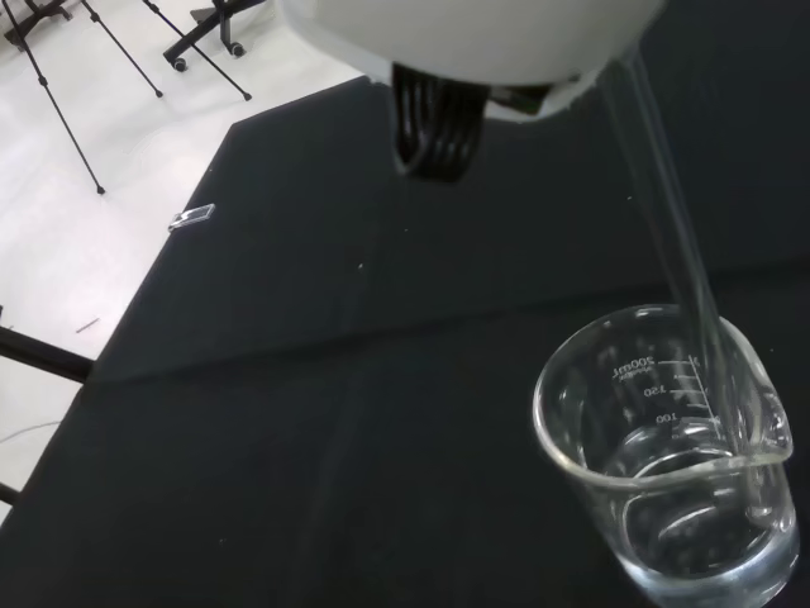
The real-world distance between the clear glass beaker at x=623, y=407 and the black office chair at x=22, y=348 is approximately 47.3 cm.
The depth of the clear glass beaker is 28.5 cm.
